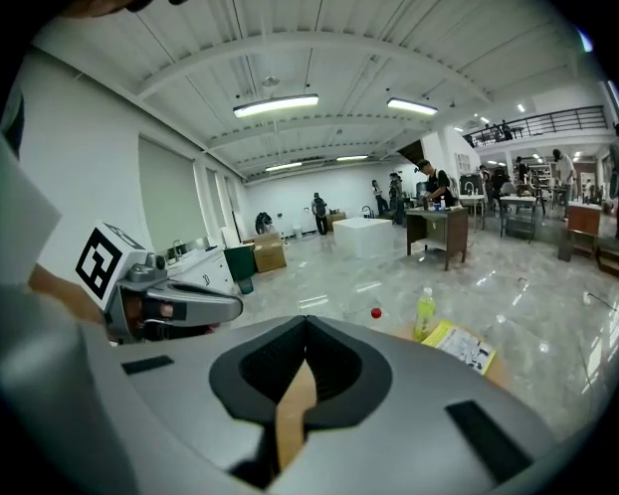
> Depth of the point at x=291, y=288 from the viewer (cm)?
204cm
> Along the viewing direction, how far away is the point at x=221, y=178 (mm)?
3316mm
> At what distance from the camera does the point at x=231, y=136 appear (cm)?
233cm
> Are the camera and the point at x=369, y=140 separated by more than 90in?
Yep
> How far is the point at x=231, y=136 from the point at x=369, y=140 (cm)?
386cm
